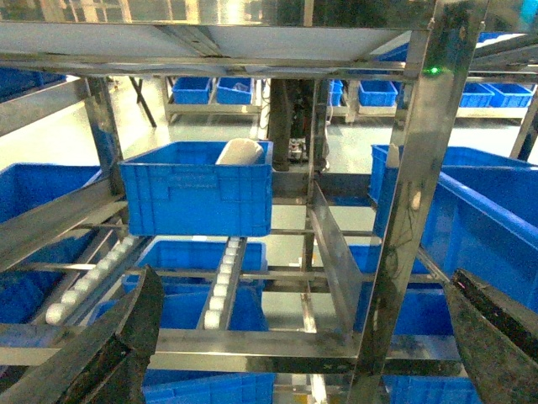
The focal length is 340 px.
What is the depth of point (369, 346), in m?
0.424
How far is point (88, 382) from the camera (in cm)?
7.0
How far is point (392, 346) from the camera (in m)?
0.454
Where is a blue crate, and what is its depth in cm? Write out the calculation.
Location: (197, 189)
Endpoints: (125, 189), (271, 189)
Apparent size = 271 - 125 = 146 px
True size ≈ 30.8 cm
Depth = focal length * true size / apparent size = 340 * 30.8 / 146 = 71.7 cm
